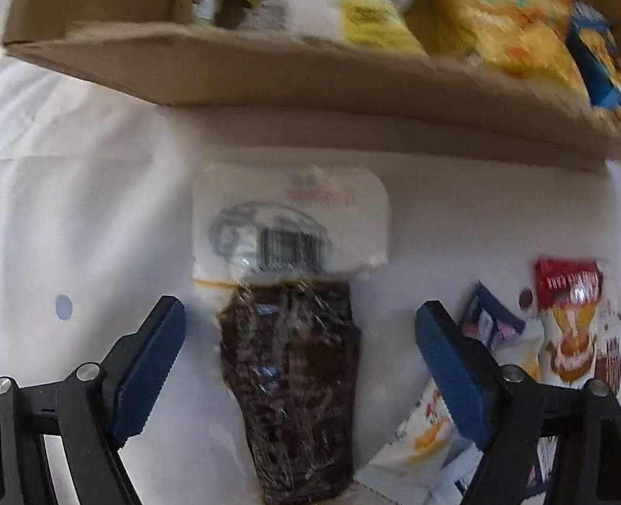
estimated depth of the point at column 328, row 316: 107 mm.
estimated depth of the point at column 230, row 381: 108 mm.
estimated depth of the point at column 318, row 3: 81 mm.
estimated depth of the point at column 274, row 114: 122 mm.
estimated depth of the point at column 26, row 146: 107 mm.
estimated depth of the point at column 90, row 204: 109 mm.
